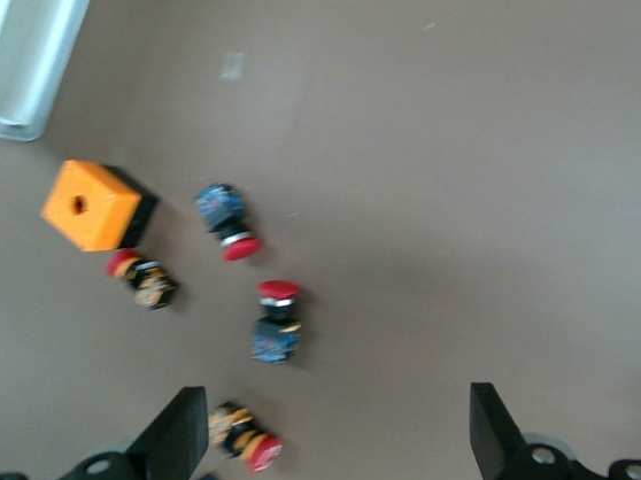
[request] Distance and direction, both horizontal and vertical, from the gripper's aim to the orange box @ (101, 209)? Measure in millimeters. Count left and down as positive.
[reply] (270, -52)
[request] remaining fingertip advance to the orange box? Measure in millimeters.
[reply] 304
